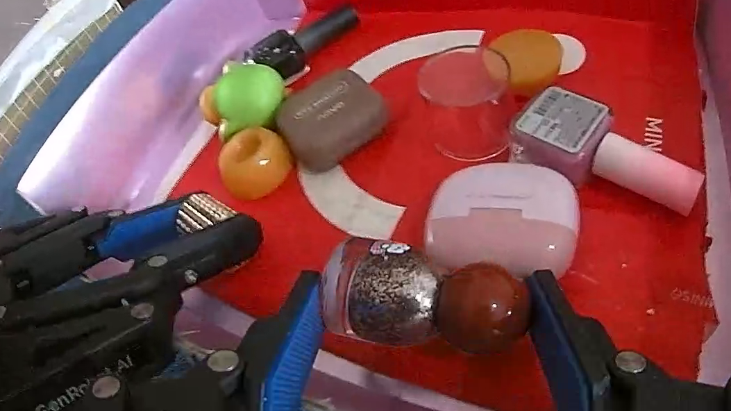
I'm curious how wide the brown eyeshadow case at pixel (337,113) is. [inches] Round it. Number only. 2
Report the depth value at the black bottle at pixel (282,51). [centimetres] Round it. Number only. 24
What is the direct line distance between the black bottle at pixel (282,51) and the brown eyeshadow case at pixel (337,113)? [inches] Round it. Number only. 3
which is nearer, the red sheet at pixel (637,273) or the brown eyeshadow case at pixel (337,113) red sheet
